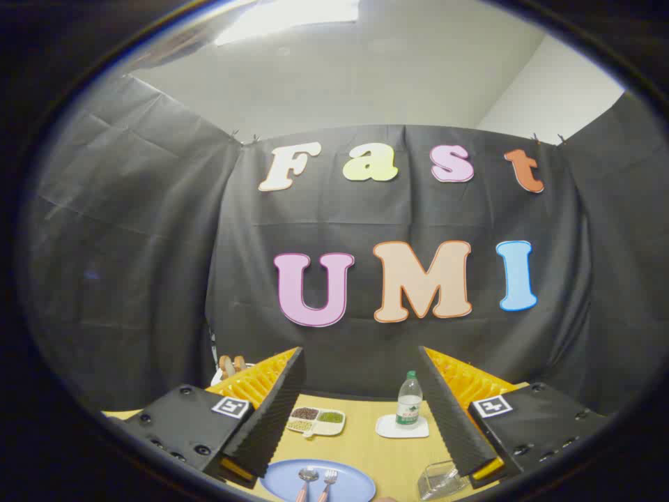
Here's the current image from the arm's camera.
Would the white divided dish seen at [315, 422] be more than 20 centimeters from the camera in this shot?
Yes.
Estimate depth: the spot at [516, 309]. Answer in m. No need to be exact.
0.62 meters.
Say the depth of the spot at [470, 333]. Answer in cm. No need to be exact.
64 centimeters.
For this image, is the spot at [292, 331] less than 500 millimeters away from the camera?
No.
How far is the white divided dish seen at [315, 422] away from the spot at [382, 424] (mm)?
188 millimeters.
